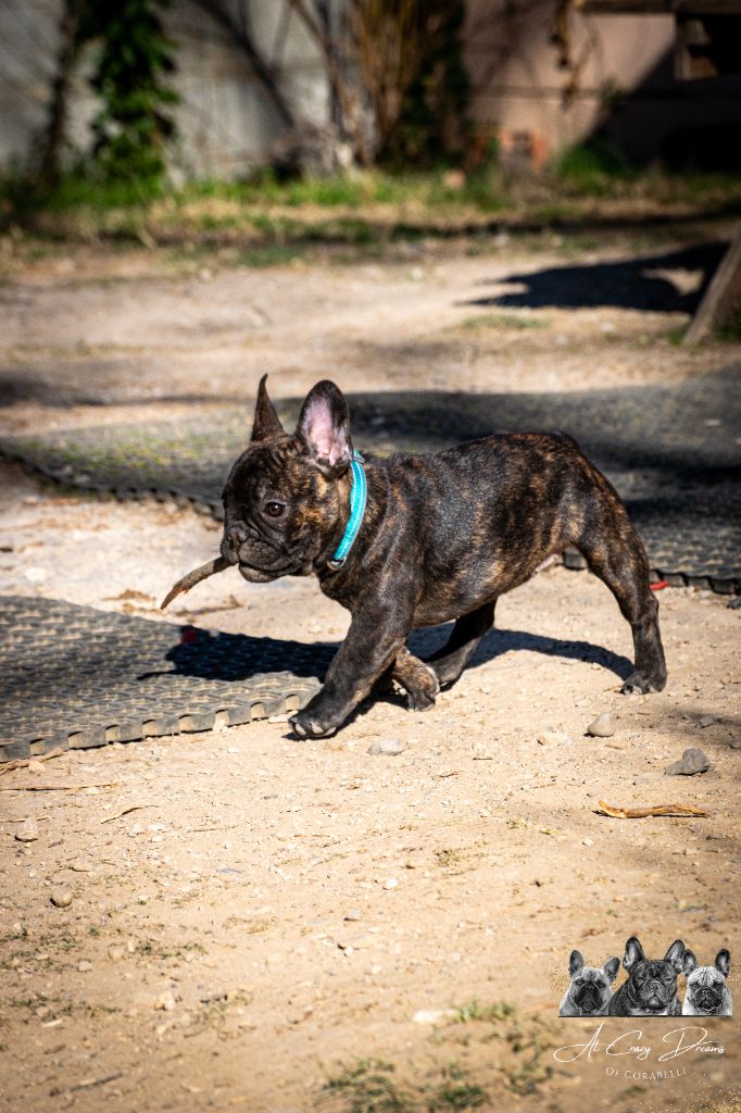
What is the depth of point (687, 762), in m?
3.730
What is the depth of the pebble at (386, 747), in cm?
400.8
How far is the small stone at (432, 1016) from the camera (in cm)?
271.5
